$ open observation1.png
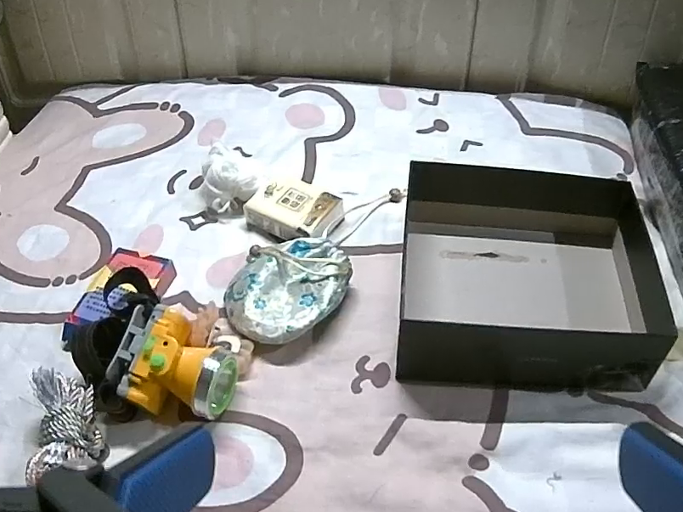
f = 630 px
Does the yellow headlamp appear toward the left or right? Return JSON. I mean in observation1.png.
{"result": "left"}
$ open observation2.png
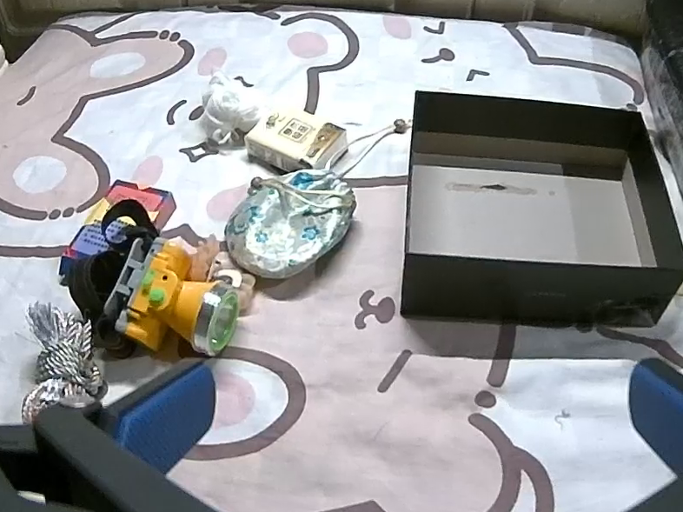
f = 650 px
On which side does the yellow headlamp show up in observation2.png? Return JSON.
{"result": "left"}
